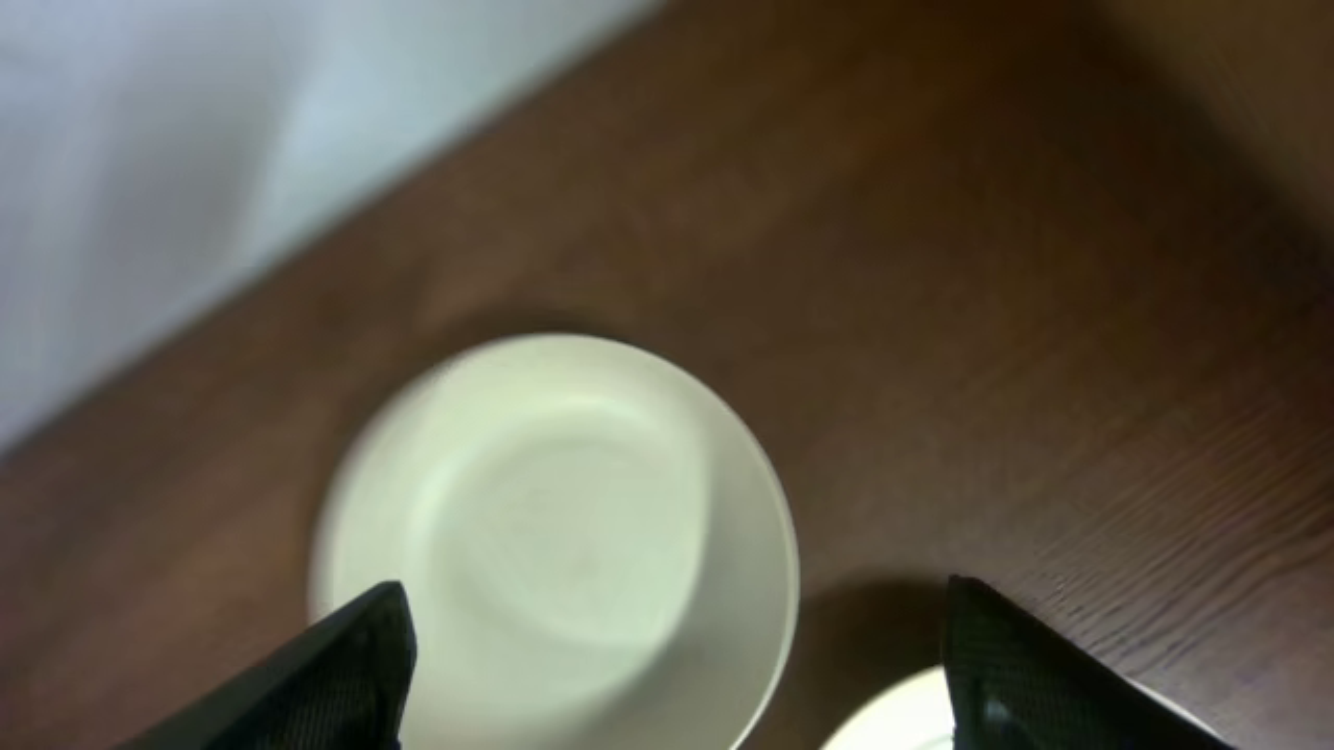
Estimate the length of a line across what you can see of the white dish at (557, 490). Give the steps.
Actual span ~ 20.2 cm
Edge pixels: (317, 542), (793, 542)
Span in pixels = 793 - 317 = 476 px
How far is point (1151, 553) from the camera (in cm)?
29.5
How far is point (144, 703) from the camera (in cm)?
32.6
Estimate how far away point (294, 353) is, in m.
0.351
